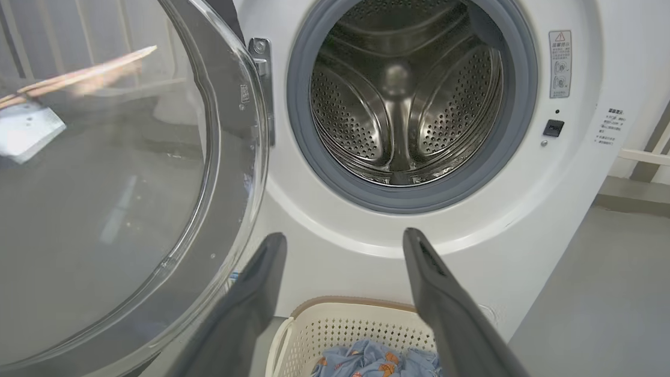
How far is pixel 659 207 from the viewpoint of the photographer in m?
1.069

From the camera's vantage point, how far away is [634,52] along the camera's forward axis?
0.974 ft

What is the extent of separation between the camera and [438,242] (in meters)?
0.468

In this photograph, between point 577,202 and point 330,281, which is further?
point 330,281

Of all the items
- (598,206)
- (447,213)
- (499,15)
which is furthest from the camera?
(598,206)

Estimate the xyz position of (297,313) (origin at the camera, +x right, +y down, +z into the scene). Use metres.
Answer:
(-0.058, 0.195, 0.465)

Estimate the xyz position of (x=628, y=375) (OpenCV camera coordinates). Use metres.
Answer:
(0.574, 0.367, 0.516)

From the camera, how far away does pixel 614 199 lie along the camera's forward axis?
1087mm

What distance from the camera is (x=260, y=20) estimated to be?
13.42 inches

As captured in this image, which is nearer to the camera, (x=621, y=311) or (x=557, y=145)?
(x=557, y=145)

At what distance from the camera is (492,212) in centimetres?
43.0

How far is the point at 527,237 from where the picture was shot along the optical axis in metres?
0.426

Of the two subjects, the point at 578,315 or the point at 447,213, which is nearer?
the point at 447,213

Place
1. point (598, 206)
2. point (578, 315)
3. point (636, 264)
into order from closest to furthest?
point (578, 315) → point (636, 264) → point (598, 206)

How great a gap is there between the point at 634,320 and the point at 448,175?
2.165 feet

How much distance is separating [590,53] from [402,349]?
515 millimetres

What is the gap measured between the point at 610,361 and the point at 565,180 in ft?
1.537

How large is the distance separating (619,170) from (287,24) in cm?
159.6

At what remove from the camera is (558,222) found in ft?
1.335

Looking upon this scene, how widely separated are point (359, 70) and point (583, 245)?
2.942 feet

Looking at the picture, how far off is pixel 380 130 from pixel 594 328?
0.652m

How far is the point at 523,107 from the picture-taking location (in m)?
0.354

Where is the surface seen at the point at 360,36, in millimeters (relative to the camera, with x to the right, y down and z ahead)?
(47, -281, 544)
